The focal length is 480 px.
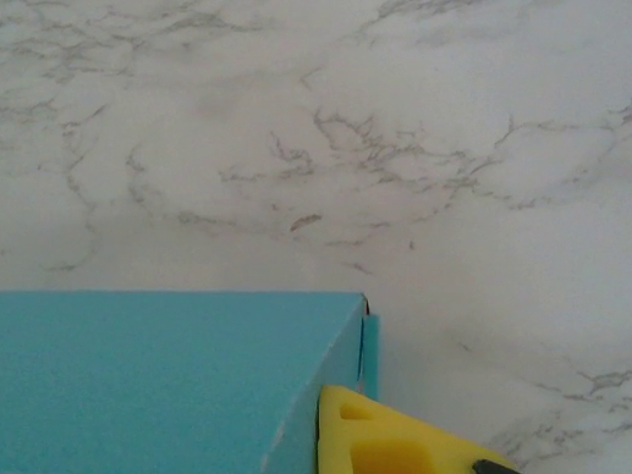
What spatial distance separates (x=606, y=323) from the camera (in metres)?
0.177

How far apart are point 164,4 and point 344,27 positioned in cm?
12.5

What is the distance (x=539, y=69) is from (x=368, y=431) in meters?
0.218

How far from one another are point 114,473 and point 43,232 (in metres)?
0.217

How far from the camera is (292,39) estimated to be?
271 mm

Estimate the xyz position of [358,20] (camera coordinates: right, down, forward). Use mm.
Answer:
(24, -122, 268)

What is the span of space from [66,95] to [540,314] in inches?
11.07

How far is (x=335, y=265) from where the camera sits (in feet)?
0.675

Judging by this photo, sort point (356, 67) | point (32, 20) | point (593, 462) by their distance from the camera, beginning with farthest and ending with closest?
1. point (32, 20)
2. point (356, 67)
3. point (593, 462)

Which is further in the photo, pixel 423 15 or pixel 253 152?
pixel 423 15

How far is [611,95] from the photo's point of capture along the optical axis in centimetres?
21.8

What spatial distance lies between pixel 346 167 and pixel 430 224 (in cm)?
4.8

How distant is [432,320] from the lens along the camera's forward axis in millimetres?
188

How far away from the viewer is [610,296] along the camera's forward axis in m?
0.180

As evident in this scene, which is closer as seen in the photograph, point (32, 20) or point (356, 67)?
point (356, 67)

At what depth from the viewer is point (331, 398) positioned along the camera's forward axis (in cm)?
8.5

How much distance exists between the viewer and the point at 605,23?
0.236 m

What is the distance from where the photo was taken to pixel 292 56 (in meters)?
0.265

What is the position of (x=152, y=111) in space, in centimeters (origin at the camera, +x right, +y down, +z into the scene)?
(-9.2, -7.0, 26.6)

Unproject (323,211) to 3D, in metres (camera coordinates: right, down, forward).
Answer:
(0.003, -0.011, 0.218)

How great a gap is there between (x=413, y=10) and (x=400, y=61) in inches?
1.52

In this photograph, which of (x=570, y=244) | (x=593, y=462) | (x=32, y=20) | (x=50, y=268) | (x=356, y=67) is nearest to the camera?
(x=593, y=462)

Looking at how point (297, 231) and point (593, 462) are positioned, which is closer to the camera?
point (593, 462)
